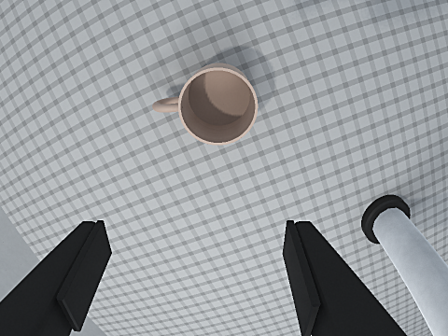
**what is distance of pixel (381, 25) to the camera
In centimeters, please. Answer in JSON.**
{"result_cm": 35.7}

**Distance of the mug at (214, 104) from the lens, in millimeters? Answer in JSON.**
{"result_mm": 402}

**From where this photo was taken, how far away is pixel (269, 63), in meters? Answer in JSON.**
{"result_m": 0.384}

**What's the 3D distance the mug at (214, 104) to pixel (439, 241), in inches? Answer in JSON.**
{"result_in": 20.2}

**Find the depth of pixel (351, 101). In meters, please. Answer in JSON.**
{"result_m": 0.402}

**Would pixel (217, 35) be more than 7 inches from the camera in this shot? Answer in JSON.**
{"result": true}

